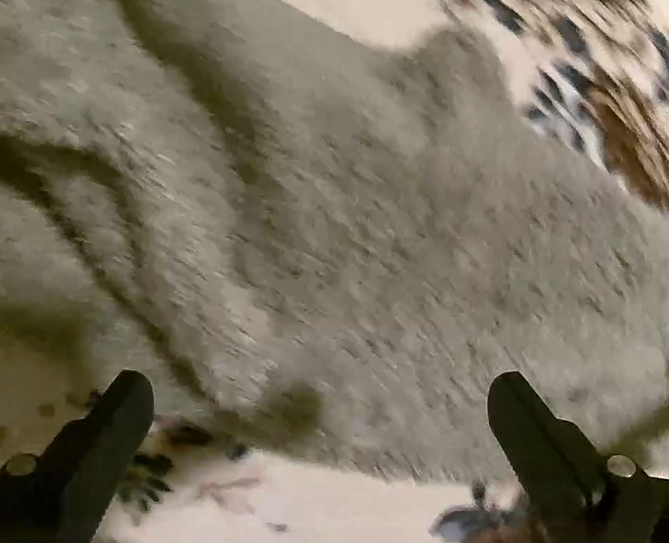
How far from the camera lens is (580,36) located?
29.8 cm

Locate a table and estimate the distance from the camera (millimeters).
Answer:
[330,539], 219 millimeters

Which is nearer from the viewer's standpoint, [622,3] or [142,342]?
[142,342]

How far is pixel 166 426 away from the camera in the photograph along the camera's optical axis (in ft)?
0.661

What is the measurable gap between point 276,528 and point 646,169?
1.314 feet

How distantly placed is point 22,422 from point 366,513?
201 mm

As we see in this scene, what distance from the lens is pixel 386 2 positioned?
0.769 ft

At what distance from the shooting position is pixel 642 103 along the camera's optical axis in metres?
0.317

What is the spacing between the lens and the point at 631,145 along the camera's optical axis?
0.983ft

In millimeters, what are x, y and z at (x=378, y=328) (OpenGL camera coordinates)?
(22, -28, -211)

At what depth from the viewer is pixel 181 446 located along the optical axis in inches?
7.97

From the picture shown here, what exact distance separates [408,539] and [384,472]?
0.058 m

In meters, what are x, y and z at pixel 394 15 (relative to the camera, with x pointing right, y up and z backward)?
(0.039, 0.160, -0.235)

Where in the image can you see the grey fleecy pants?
[286, 209]

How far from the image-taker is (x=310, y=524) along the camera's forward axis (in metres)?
0.217

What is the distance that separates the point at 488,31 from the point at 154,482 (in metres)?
0.356

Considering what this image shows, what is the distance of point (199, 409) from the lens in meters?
0.197

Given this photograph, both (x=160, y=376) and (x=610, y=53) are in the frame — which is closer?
(x=160, y=376)

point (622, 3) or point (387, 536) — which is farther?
point (622, 3)
